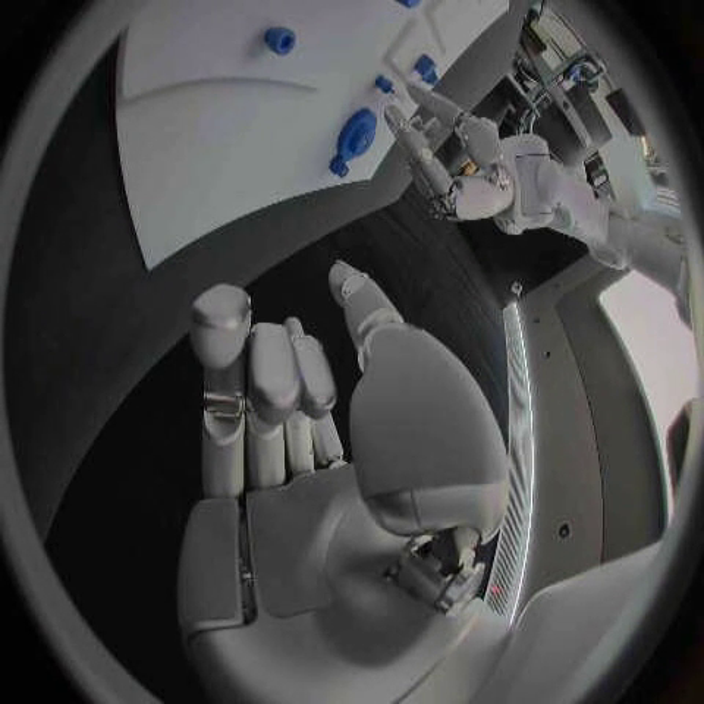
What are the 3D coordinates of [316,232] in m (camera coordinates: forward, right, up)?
(0.380, -0.063, 0.198)

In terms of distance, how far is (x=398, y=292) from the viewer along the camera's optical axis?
103.0cm

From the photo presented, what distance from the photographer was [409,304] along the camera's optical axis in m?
1.047

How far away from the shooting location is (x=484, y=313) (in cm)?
168.6

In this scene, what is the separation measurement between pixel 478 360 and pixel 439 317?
1.638ft

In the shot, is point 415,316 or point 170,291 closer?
point 170,291

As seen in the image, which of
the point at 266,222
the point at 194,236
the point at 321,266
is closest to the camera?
the point at 194,236

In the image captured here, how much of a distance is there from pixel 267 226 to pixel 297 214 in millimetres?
60

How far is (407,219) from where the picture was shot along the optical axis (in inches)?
55.99

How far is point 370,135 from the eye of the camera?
19.0cm

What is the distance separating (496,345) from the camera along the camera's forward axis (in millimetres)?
1629

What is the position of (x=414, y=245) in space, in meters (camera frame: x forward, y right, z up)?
(1.319, 0.498, 0.619)

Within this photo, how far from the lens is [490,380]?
1.337 meters

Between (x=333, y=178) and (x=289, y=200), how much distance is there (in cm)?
7.4

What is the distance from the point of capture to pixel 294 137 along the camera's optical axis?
13.8cm

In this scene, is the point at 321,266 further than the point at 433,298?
No

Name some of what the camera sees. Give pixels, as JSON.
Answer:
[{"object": "board", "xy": [222, 132]}]

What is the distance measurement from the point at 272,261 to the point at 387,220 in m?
1.186
